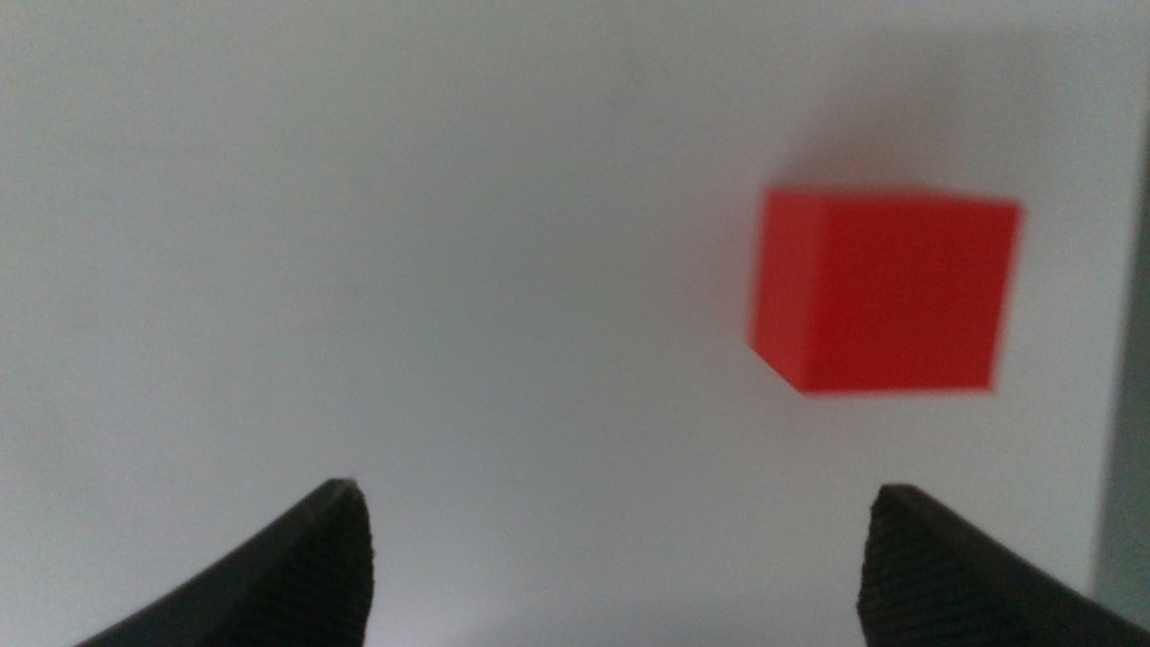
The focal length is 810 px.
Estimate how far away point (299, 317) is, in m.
0.234
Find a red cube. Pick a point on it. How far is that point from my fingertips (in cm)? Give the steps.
Where the fingertips would meet: pixel (613, 546), depth ≈ 11.9 cm
Red cube: pixel (886, 292), depth ≈ 19.6 cm
Ahead = object depth - fingertip depth = 19.6 - 11.9 = 7.7 cm
Right of the fingertips ≈ 7.1 cm
Down from the fingertips ≈ -4.1 cm
Straight-line distance = sqrt(ahead^2 + right^2 + down^2) = sqrt(7.7^2 + 7.1^2 + (-4.1)^2) = 11.2 cm
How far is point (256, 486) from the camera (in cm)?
24.4
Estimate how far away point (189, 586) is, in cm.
8.6
